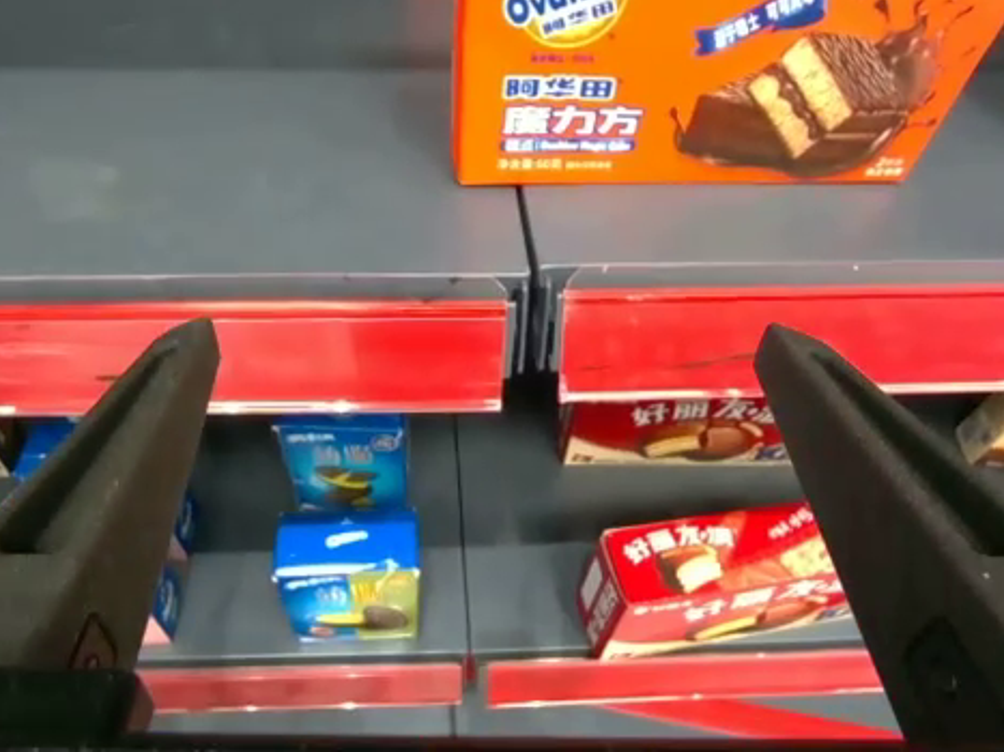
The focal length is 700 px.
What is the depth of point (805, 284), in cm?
23.9
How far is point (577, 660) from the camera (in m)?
0.550
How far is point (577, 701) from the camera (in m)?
0.558
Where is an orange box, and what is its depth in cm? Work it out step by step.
Position in the image: (736, 76)
Opposite edges: (454, 82), (968, 82)
Size in the image = 968 - 454 = 514 px
Real size ≈ 17.6 cm
Depth = focal length * real size / size in the image = 700 * 17.6 / 514 = 24.0 cm
